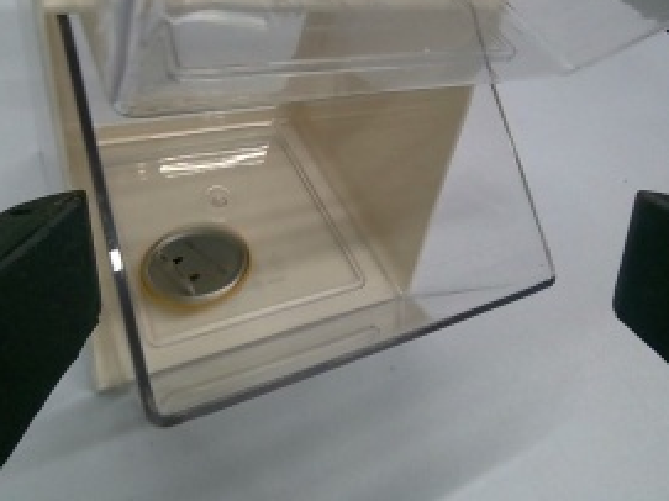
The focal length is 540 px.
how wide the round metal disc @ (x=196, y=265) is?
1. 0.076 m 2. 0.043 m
2

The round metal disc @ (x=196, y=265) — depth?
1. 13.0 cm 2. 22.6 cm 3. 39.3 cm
2

